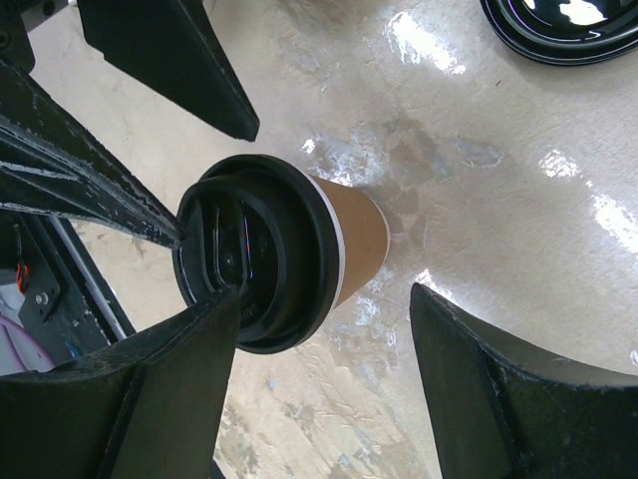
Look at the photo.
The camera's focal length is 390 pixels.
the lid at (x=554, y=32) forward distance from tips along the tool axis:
0.097 m.
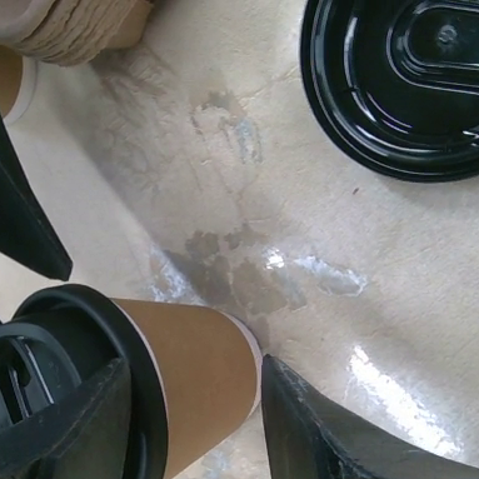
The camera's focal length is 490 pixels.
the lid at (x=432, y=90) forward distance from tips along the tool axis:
0.078 m.
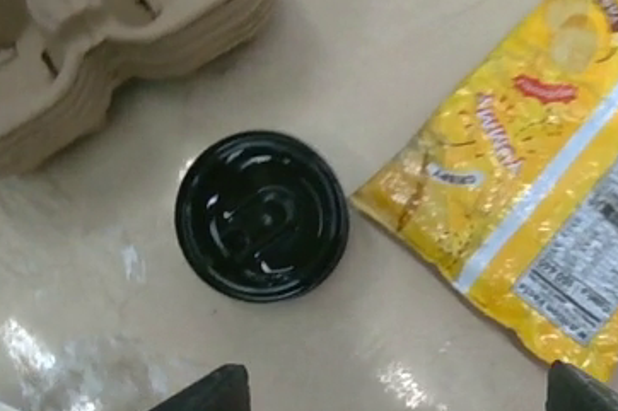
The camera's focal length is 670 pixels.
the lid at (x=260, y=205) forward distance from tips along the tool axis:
0.189 m.
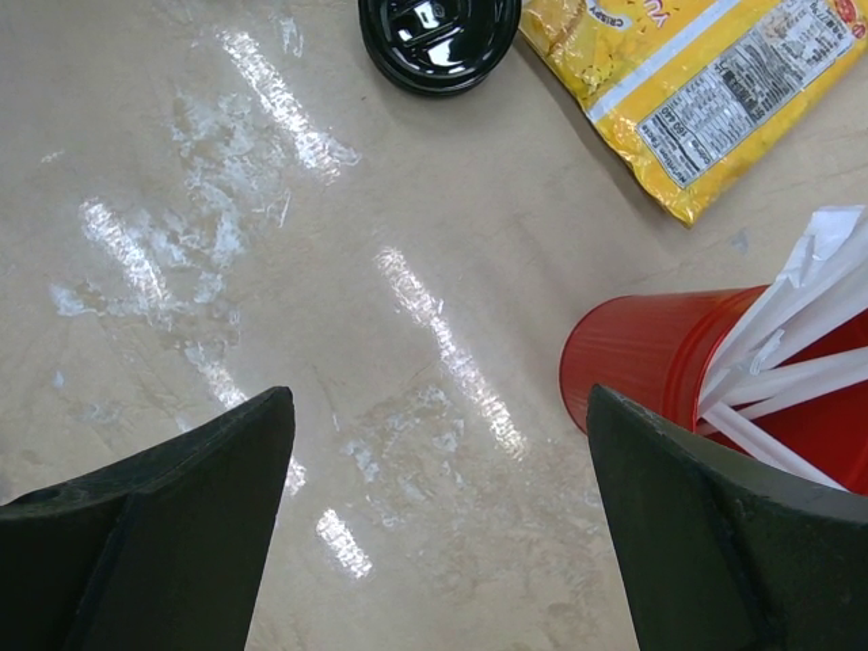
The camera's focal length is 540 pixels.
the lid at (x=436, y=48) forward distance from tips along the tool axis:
0.240 m.
